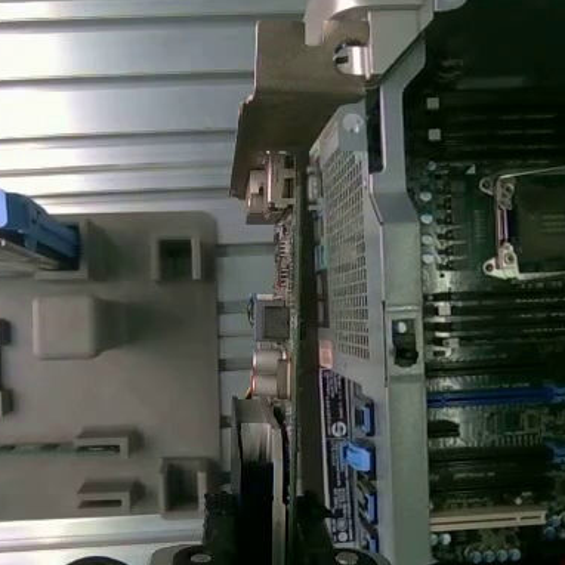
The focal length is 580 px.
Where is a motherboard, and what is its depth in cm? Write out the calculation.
Position in the image: (561, 201)
Edge pixels: (559, 90), (559, 547)
Size in the image = 547 - 90 = 457 px
True size: about 31.1 cm
Depth = focal length * true size / size in the image = 580 * 31.1 / 457 = 39.5 cm
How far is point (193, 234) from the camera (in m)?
0.362
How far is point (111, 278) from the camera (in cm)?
39.9
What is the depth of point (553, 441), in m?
0.398
